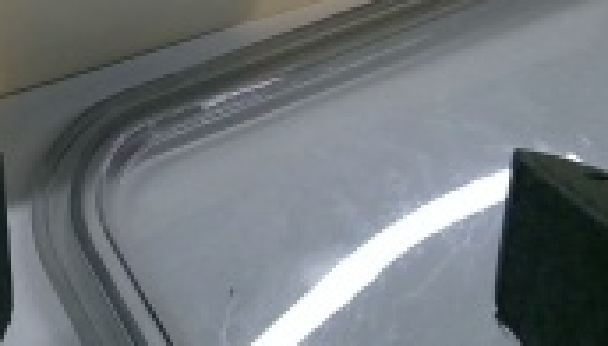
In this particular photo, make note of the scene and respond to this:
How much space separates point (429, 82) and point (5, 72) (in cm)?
9.2

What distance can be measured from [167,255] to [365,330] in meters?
0.037

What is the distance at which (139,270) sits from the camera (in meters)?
0.134

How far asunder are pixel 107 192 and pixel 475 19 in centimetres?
10.2

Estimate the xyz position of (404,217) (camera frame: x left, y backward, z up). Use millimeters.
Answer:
(-19, -154, -9)

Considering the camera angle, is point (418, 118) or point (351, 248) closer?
point (351, 248)

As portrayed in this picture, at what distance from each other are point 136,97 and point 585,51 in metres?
0.109

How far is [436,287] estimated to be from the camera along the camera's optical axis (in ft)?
0.480

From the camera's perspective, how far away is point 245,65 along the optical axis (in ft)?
0.544

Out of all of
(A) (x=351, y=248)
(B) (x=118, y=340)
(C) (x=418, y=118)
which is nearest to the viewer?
(B) (x=118, y=340)

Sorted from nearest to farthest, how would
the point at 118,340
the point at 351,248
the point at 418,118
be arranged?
the point at 118,340 → the point at 351,248 → the point at 418,118

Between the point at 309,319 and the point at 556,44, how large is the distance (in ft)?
0.329

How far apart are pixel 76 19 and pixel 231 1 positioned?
36 millimetres

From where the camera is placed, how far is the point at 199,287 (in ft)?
0.442

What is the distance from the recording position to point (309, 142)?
0.160m

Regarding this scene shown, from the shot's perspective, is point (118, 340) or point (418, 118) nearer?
point (118, 340)

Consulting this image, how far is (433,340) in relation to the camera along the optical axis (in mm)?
140

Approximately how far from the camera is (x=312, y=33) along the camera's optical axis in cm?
17.5

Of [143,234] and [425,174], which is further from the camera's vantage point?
[425,174]

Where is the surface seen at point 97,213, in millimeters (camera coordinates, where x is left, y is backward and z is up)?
(38, -138, -8)

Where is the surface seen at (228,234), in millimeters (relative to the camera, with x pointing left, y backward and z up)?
(14, -143, -11)

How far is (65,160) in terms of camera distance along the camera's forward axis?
0.465 feet

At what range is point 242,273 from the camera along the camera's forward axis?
0.138m
